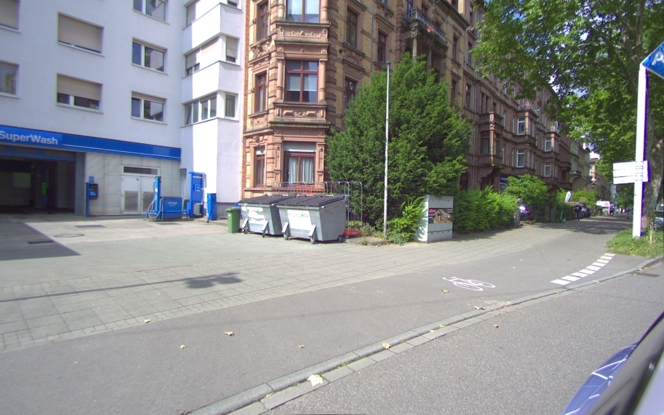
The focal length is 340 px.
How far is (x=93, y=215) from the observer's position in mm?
17377

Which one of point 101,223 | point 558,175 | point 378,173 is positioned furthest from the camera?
point 558,175

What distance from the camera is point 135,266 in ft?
20.6

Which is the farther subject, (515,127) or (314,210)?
(515,127)

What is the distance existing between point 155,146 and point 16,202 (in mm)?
11610

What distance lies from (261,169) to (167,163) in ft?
21.1

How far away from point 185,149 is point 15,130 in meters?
7.39

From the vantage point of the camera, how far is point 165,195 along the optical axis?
20166 mm

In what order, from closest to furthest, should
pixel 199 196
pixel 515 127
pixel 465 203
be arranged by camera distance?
pixel 465 203 < pixel 199 196 < pixel 515 127

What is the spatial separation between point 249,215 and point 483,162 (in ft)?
84.9

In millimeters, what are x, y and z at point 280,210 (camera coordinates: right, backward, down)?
(-1566, -11413, 218)

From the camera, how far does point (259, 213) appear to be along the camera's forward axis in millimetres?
12200

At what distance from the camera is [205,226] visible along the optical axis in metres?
15.2

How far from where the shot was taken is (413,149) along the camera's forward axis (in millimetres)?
11247

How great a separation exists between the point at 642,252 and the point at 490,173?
21.2 meters

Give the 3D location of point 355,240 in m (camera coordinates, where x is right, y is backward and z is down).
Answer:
(0.86, -10.64, 1.10)

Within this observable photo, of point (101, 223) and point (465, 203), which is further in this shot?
point (101, 223)

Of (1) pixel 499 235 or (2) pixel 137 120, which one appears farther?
(2) pixel 137 120

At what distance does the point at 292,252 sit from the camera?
8.50 m

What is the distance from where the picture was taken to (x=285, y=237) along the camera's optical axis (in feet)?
36.7

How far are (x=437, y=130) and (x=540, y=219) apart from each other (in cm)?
2116

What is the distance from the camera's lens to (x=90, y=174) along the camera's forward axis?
1745 cm

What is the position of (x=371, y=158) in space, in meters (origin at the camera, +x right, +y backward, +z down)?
(1.40, -11.05, -1.38)
